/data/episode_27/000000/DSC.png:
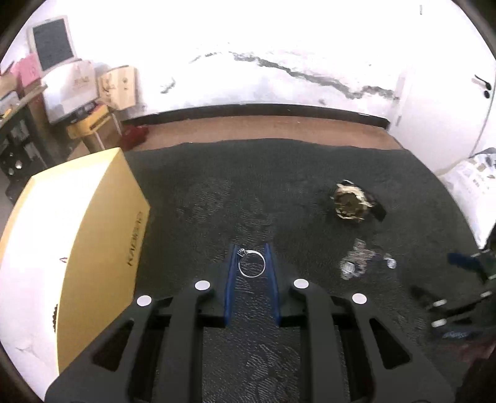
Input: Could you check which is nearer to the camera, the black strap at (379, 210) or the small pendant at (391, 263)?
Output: The small pendant
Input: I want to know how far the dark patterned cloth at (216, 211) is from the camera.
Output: 10.0 in
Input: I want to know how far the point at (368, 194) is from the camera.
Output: 9.6 in
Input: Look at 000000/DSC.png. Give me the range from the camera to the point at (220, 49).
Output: 39.8 in
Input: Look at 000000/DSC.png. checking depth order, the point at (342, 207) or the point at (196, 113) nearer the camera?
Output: The point at (342, 207)
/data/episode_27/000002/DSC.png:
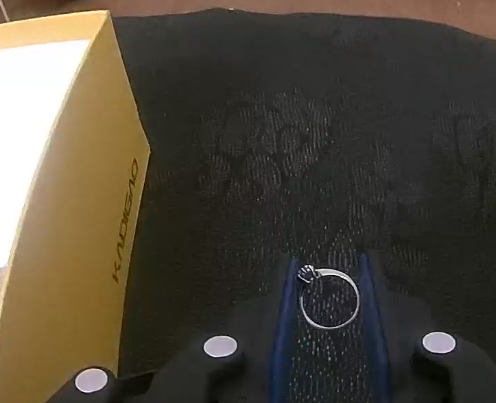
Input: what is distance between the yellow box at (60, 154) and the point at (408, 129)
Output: 8.9 in
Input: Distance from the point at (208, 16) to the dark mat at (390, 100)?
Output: 7.4 in
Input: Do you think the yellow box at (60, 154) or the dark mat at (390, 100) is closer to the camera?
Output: The yellow box
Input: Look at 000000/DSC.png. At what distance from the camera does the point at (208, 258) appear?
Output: 8.3 in
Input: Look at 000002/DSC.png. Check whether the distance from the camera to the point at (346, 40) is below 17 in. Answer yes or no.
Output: Yes
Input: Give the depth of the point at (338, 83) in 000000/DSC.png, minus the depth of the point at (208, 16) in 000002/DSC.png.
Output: 32.5 in
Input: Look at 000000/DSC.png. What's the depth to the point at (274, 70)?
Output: 45.3 in
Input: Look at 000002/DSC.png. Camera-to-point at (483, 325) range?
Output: 7.9 in
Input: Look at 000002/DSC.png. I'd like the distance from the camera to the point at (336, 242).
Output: 9.3 in
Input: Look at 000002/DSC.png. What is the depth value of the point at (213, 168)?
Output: 10.5 in
